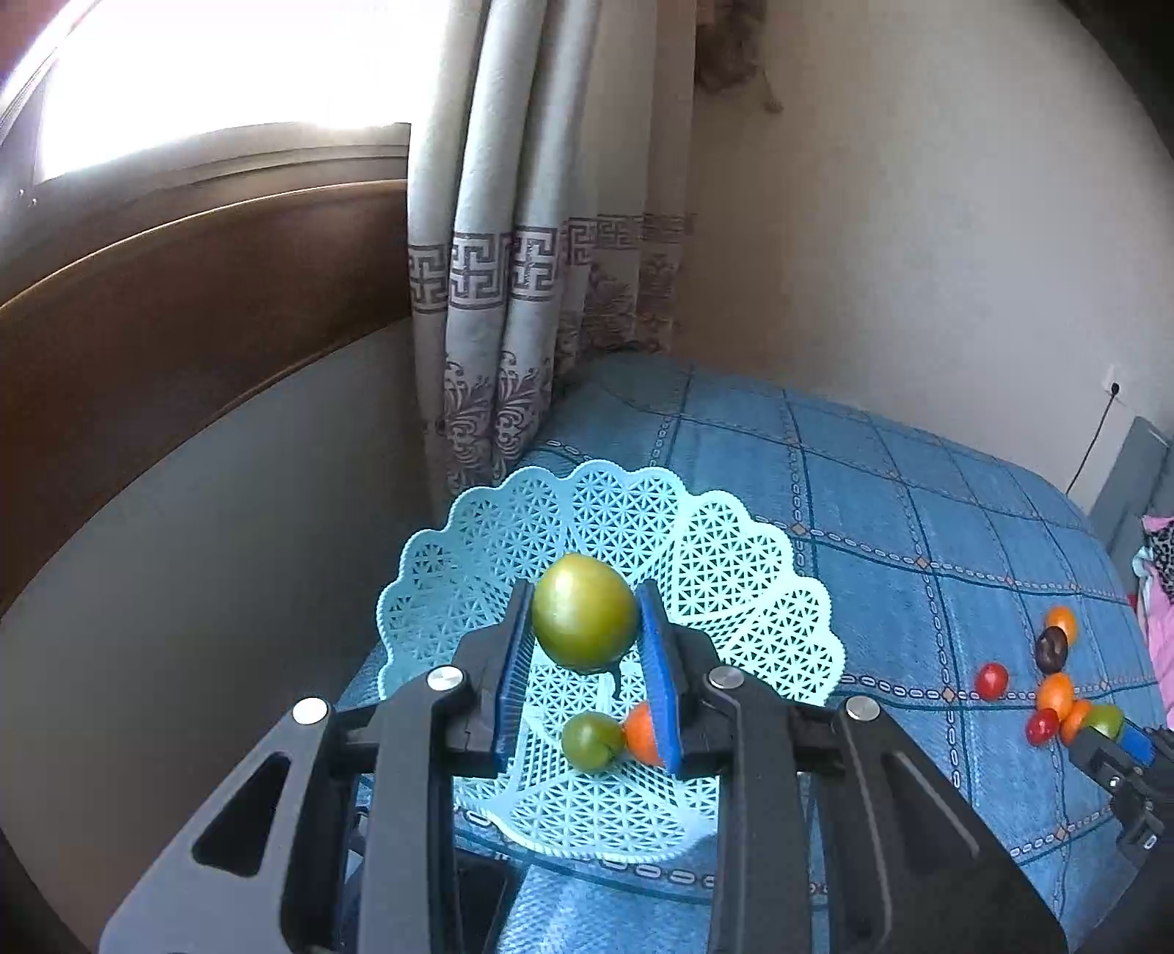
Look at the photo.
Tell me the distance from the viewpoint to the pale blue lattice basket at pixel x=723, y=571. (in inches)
The pale blue lattice basket at pixel x=723, y=571 sits about 10.0 inches away.

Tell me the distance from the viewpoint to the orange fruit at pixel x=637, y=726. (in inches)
The orange fruit at pixel x=637, y=726 sits about 6.8 inches away.

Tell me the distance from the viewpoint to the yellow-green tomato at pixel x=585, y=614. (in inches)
The yellow-green tomato at pixel x=585, y=614 sits about 4.1 inches away.

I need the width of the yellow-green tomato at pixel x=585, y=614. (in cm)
Approximately 2.8 centimetres.

